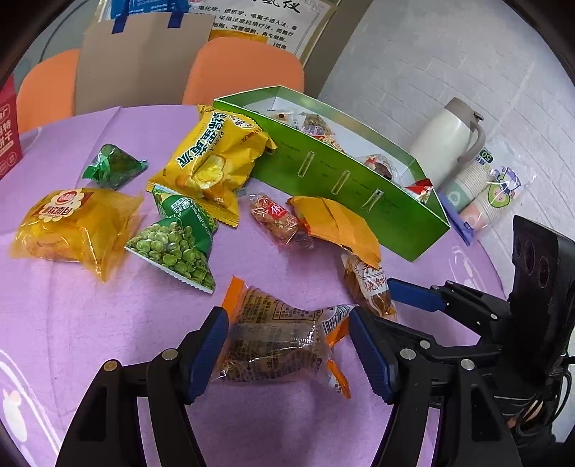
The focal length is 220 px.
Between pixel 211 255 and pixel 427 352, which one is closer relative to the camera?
pixel 427 352

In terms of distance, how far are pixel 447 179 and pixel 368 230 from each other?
1.512 feet

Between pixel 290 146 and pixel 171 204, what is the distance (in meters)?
0.120

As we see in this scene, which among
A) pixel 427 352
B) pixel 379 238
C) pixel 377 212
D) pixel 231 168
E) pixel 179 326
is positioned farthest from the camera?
pixel 379 238

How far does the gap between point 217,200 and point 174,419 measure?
144 mm

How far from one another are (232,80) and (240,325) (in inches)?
25.02

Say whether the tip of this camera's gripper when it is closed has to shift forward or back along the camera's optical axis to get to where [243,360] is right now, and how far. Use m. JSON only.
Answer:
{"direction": "back", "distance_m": 0.032}

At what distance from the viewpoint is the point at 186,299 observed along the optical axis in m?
0.127

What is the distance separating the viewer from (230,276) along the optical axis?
149mm

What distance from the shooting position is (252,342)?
0.338 ft

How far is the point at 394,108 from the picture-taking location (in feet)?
1.875

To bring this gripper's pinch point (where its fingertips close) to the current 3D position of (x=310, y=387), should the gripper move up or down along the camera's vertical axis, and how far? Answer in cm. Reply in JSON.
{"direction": "down", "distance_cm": 5.1}

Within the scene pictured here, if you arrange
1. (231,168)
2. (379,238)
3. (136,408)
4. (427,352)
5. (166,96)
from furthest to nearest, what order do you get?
(166,96), (379,238), (231,168), (427,352), (136,408)

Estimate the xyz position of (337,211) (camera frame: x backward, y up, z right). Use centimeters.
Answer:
(-16.9, 3.2, 3.9)

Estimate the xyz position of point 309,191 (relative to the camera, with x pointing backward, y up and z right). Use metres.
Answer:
(-0.217, 0.062, 0.022)

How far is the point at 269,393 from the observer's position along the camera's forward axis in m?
0.111

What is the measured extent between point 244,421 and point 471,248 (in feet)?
1.802

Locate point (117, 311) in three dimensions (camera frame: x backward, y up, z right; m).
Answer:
(-0.102, -0.036, -0.104)

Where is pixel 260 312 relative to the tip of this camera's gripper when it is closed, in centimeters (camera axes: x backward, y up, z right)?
(1.4, 0.2, -1.5)

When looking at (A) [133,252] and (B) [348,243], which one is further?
(B) [348,243]

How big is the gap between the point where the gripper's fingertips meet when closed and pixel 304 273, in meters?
0.050

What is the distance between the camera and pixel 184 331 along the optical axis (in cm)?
11.5

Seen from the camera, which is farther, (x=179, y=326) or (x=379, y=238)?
(x=379, y=238)

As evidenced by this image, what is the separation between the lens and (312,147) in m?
0.182

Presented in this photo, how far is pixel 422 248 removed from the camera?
0.735 ft

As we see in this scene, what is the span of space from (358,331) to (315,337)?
0.021 meters

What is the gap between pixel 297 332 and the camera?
105mm
